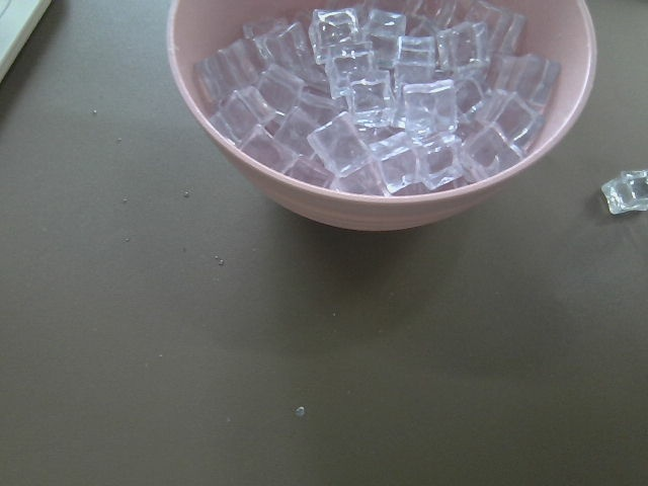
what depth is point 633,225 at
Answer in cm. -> 30.1 centimeters
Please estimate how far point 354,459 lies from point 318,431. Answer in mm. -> 24 millimeters
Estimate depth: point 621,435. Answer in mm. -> 256 millimeters
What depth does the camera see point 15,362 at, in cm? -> 27.2 centimeters
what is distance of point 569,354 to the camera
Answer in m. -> 0.272 meters
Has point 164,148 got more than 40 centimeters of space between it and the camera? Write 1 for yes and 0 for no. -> 0
